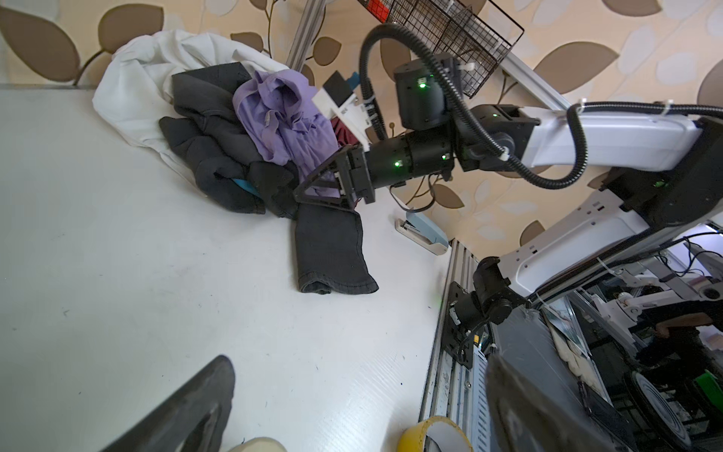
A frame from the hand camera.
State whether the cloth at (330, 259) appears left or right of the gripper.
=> Left.
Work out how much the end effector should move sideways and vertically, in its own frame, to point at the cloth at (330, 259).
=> The gripper should go 49 millimeters to the left and 159 millimeters down.
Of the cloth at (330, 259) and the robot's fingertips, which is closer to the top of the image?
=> The cloth at (330, 259) is closer to the top edge than the robot's fingertips.
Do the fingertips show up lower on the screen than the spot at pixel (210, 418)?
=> No.
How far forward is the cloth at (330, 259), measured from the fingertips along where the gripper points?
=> About 306 millimeters along the axis.
